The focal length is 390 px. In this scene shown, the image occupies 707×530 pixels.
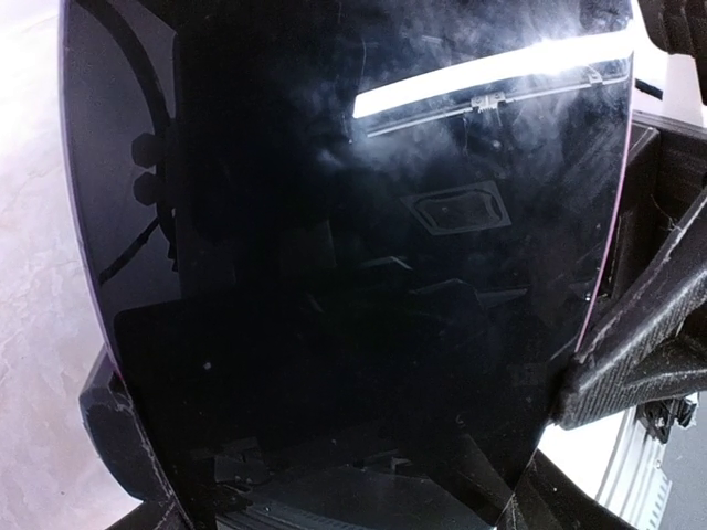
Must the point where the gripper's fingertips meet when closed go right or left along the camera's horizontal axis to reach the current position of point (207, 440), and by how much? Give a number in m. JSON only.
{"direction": "left", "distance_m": 0.024}

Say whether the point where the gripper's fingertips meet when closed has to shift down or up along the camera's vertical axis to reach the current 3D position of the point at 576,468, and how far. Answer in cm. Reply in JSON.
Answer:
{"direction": "down", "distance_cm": 12.0}

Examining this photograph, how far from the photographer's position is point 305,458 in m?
0.059

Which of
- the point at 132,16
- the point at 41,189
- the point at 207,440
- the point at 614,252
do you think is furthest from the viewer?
the point at 41,189

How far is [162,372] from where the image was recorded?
0.050 meters

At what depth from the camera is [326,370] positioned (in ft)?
0.175

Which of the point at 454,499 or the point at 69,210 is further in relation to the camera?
the point at 69,210

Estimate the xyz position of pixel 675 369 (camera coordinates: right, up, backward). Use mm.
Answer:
(76, -25, -69)

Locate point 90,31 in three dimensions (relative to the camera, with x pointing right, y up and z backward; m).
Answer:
(-0.032, 0.028, -0.033)

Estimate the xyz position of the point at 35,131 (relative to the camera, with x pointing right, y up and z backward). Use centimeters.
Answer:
(-24.4, 10.3, -21.7)

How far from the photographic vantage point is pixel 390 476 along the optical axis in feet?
0.205

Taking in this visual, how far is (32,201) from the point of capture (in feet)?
0.652

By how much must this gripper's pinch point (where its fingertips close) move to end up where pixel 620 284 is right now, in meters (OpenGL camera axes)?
(0.076, 0.045, -0.002)

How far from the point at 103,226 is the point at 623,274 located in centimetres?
12.3

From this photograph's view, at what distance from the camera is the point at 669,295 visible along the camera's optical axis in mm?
54

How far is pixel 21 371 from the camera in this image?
159mm

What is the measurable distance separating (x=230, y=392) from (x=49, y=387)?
0.640ft

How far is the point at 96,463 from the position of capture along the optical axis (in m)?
0.158

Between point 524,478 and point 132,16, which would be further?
point 524,478

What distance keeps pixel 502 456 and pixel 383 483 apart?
22 mm

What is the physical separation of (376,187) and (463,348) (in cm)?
2.7

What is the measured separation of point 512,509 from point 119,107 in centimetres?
9.4

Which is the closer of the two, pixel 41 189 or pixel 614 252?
pixel 614 252

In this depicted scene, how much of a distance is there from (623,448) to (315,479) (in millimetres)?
379

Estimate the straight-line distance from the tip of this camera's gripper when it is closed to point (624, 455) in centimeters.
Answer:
35.0

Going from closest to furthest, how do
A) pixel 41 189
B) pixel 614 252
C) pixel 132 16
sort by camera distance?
pixel 132 16 → pixel 614 252 → pixel 41 189

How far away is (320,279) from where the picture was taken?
0.160ft
